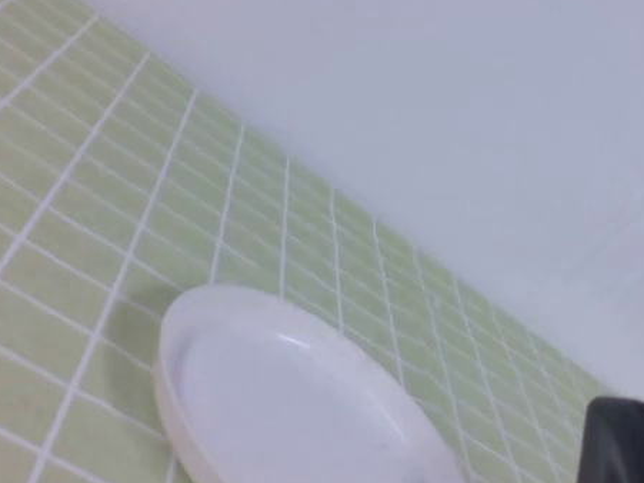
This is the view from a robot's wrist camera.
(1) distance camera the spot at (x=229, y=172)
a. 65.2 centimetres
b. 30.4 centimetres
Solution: a. 65.2 centimetres
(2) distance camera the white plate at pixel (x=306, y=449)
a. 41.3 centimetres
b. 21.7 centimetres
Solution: a. 41.3 centimetres
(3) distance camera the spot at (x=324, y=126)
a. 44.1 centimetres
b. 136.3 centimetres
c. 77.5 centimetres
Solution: c. 77.5 centimetres
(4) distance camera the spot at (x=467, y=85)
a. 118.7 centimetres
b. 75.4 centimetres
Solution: b. 75.4 centimetres
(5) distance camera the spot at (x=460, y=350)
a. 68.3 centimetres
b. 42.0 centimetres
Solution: a. 68.3 centimetres
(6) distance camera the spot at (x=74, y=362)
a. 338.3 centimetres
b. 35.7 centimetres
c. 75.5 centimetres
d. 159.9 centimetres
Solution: b. 35.7 centimetres
